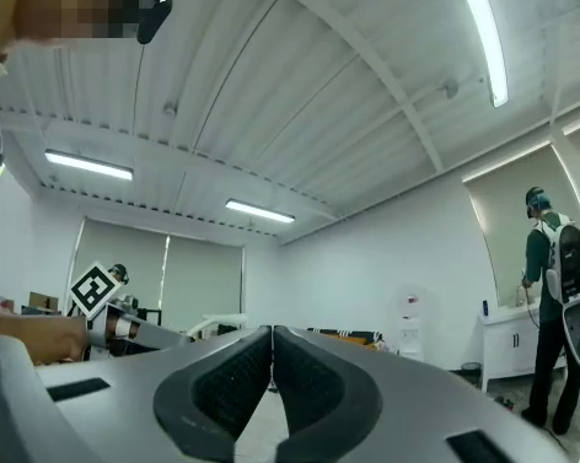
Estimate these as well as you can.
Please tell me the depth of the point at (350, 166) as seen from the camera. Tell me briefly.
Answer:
About 2.46 m from the camera.
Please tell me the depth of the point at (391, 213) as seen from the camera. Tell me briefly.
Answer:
About 2.92 m from the camera.
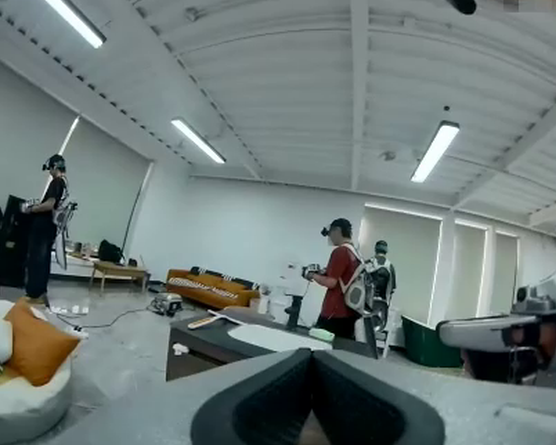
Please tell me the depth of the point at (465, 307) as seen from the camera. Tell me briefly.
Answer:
About 2.74 m from the camera.
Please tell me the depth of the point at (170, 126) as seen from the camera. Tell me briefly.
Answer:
About 3.48 m from the camera.
